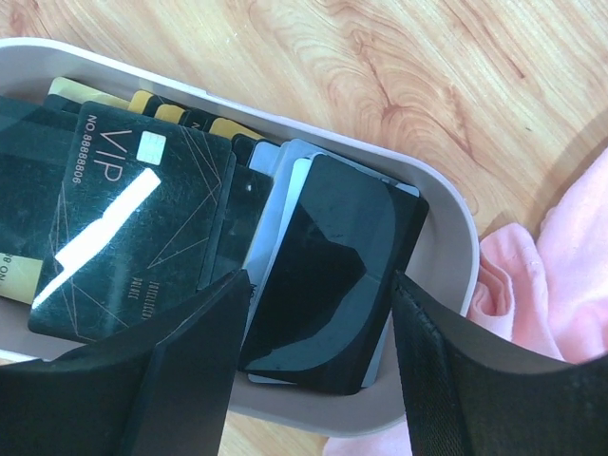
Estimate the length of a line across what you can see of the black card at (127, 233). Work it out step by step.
Real size ≈ 5.4 cm
Edge pixels: (56, 214), (204, 254)
Size in pixels = √((204 − 56)² + (254 − 214)²) = 153 px
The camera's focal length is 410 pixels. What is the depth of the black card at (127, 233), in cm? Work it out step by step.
Depth = focal length × real size ÷ size in pixels = 410 × 5.4 ÷ 153 = 14.5 cm
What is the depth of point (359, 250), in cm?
16.0
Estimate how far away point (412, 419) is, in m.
0.10
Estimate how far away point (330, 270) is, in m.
0.16
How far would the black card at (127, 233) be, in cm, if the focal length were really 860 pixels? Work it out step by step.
Depth = focal length × real size ÷ size in pixels = 860 × 5.4 ÷ 153 = 30.4 cm
